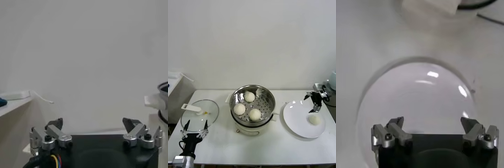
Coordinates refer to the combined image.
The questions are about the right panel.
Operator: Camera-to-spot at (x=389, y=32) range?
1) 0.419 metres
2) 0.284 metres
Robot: 1)
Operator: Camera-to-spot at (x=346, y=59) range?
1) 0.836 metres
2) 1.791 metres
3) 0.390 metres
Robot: 3)
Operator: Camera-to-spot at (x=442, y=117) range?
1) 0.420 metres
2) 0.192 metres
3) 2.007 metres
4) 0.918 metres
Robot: 1)
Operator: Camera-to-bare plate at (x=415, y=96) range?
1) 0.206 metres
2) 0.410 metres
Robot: 2)
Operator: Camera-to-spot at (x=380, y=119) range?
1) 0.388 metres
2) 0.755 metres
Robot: 1)
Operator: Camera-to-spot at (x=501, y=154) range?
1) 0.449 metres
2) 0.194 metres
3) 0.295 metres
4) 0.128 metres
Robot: 1)
